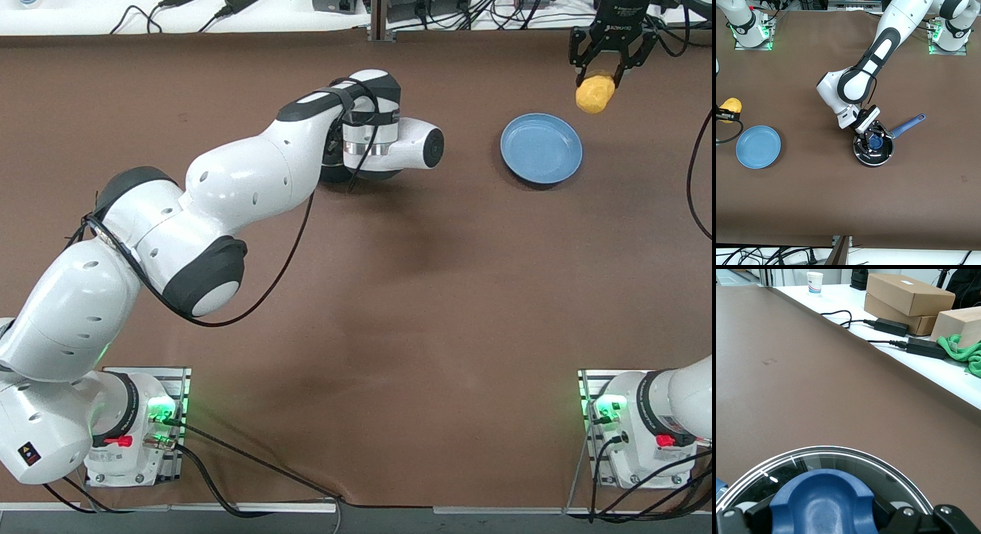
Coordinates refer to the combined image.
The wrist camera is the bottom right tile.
At what distance from the camera does the spot at <716, 371> appear in centimetres?
Answer:
About 43.8 centimeters
Please identify which of the spot at <811, 444> and the spot at <773, 361> is nearest the camera.
Answer:
The spot at <811, 444>
Which is closer to the camera if you compare the spot at <825, 430> and the spot at <738, 332>?
Answer:
The spot at <825, 430>
